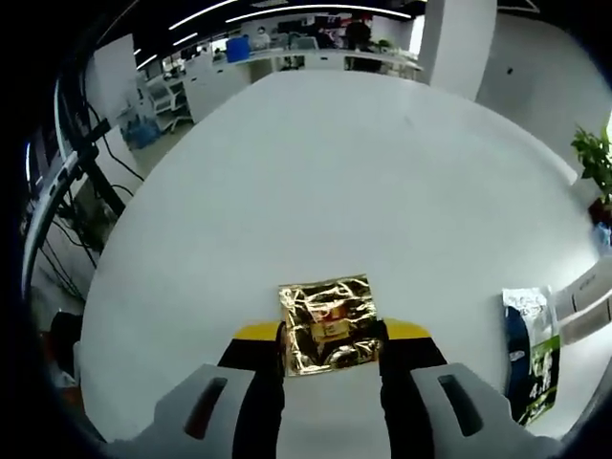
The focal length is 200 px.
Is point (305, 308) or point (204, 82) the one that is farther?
point (204, 82)

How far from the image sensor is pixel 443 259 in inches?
6.04

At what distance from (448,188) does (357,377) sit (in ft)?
0.71

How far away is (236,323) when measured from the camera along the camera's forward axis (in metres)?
0.12

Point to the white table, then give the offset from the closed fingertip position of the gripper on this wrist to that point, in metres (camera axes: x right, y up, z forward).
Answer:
(344,172), offset (0.023, 0.119, 0.088)

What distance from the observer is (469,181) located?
219 mm

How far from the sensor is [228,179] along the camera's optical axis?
0.21 metres

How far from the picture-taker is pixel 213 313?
12.6cm

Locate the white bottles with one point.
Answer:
(588, 301)

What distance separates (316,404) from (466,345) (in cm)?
11.6

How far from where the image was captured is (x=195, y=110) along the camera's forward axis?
1.76m

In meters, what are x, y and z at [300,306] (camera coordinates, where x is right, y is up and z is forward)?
(-0.017, -0.047, 0.128)

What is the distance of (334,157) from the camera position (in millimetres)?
230

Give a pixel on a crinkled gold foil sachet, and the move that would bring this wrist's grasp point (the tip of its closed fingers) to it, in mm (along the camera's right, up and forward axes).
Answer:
(325, 308), offset (2, 2, 4)

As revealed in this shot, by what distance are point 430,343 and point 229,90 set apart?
2.58m

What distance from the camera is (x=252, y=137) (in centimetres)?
26.6

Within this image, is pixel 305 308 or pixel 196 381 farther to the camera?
pixel 305 308

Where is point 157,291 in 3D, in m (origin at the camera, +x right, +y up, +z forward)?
(-0.153, -0.050, 0.130)

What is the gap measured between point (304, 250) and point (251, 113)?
1.084 ft

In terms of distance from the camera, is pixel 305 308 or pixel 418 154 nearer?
pixel 305 308
